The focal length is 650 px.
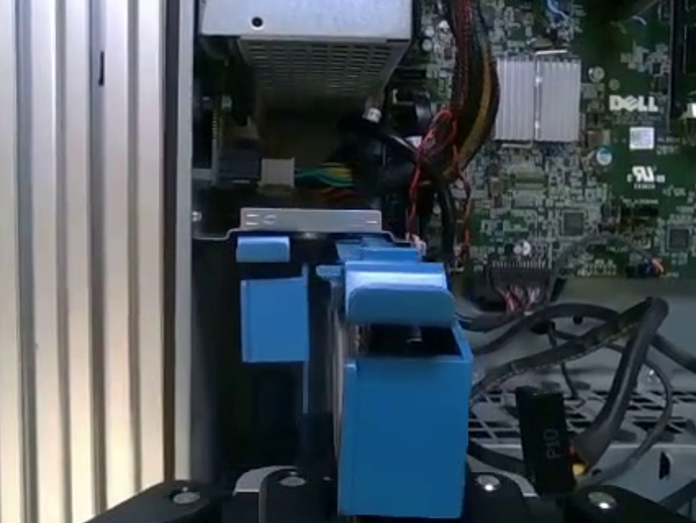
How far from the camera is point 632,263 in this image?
0.348 meters

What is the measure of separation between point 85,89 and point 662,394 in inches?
13.79

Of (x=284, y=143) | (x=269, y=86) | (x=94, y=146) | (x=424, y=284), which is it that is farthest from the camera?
(x=94, y=146)

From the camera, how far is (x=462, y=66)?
0.885 ft

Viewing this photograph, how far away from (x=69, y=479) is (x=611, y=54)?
0.369 metres

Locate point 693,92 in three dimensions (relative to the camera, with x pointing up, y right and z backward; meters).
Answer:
(0.085, 0.174, -0.328)

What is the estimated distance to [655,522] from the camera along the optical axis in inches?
3.79

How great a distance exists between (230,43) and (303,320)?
0.087 metres

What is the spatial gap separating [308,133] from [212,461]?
0.162 metres

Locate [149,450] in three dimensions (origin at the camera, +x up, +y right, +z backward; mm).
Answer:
(-104, -109, -355)

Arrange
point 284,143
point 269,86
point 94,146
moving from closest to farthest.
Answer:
point 269,86 → point 284,143 → point 94,146

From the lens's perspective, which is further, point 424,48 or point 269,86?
point 424,48

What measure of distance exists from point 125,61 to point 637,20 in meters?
0.273

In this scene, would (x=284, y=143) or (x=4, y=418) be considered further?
(x=4, y=418)

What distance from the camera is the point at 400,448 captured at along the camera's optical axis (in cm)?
10.1

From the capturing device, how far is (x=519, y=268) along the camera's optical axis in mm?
340

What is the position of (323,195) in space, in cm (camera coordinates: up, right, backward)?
(2.8, -1.1, -27.4)

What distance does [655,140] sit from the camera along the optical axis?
34.5cm

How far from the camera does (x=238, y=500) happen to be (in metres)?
0.109

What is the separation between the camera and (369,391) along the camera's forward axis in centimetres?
10.0

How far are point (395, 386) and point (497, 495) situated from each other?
0.026 m

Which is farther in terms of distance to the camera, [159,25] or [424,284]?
[159,25]

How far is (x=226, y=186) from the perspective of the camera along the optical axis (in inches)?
8.54
